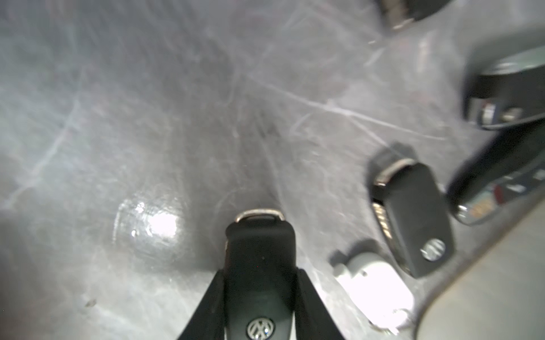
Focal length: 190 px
If the items were listed from top to bottom as they appear in the image, would the little white fob at column 373, row 285 come before the black car key at column 409, row 208?
No

If the little white fob at column 373, row 285 were dragged vertically to the bottom of the photo, would the bottom-right quarter contain it?
Yes

Assuming grippers parked at each side edge of the image and the closer one picks things up, will the left gripper pick up the little white fob at column 373, row 285?
No

Suppose the planner mirrors the frame horizontally. Which side, right or left, holds the black car key at column 409, row 208?
Left

